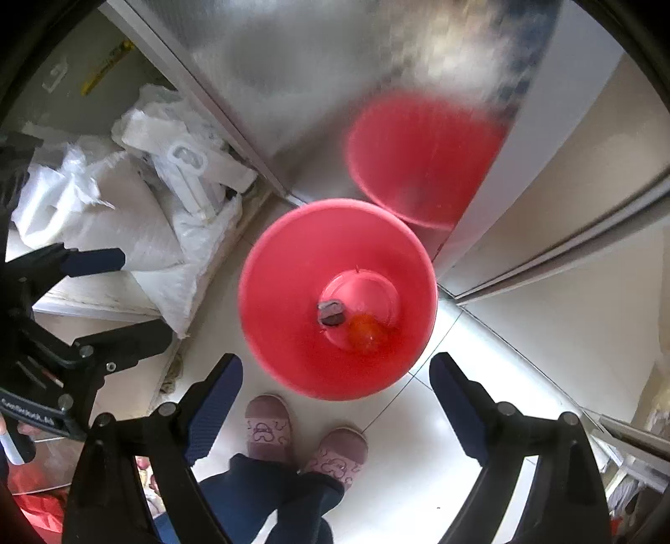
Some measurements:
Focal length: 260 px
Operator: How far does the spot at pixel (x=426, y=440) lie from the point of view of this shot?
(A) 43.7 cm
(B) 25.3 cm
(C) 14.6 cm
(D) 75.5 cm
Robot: A
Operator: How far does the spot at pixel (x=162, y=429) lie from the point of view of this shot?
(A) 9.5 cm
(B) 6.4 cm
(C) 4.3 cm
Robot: B
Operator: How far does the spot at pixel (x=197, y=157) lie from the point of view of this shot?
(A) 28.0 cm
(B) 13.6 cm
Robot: A
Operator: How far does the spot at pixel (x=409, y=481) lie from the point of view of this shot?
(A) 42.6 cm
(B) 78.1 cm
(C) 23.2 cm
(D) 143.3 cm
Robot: A
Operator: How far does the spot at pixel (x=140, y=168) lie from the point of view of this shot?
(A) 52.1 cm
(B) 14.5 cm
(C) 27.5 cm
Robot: C
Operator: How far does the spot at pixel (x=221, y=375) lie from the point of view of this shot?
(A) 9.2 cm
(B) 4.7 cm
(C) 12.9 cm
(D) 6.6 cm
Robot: A
